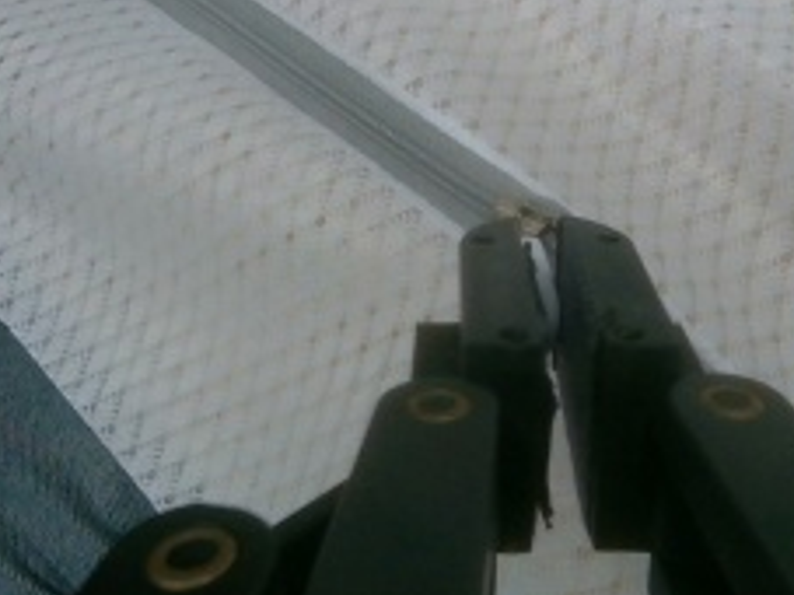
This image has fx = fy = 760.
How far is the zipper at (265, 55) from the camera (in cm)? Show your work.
Real span ≈ 1.5 cm
Endpoints: (252, 74), (289, 22)
Span in pixels = √((289 - 252)² + (74 - 22)²) = 64 px
Depth = focal length × real span / span in pixels = 760 × 1.5 / 64 = 17.8 cm
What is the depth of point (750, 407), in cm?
6.9
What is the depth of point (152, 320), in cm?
18.0
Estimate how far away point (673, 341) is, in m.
0.07
